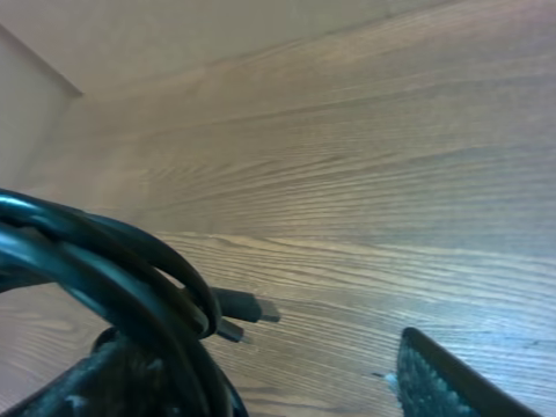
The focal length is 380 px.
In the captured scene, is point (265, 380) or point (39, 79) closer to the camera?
point (265, 380)

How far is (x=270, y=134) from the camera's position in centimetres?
56.9

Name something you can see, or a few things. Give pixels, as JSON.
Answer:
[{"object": "small plug", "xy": [251, 311]}]

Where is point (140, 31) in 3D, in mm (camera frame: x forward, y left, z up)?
(740, 271, 349)

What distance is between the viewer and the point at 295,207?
480 millimetres

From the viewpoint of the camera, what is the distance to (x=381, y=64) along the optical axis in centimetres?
52.9

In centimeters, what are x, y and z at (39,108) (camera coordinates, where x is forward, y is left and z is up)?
(97.2, 61.6, 25.9)

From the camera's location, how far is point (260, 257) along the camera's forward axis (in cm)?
46.9

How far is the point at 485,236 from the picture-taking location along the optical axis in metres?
0.355

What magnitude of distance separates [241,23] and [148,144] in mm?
279

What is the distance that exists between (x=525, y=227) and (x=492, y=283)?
6.2 centimetres

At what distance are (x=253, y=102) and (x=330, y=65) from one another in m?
0.140

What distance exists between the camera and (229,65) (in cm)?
71.9

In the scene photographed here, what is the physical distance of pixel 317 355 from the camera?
14.86 inches

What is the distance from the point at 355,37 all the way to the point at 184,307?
0.590 meters

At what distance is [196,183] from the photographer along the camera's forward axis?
0.598 meters

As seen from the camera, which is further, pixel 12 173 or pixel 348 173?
pixel 12 173
